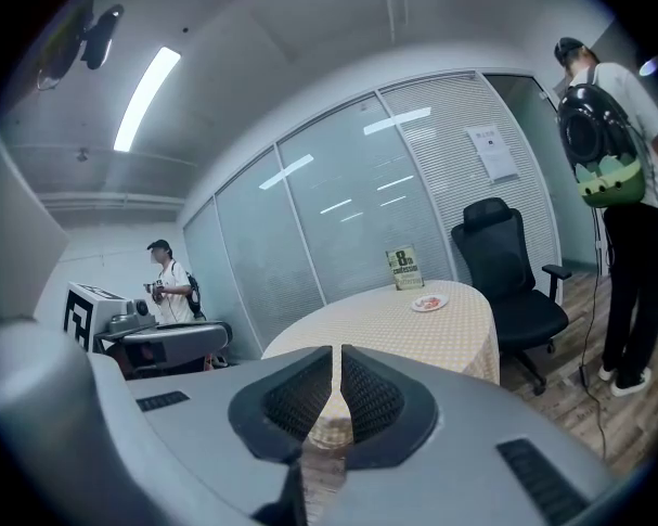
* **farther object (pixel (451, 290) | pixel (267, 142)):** pixel (267, 142)
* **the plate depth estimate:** 581mm
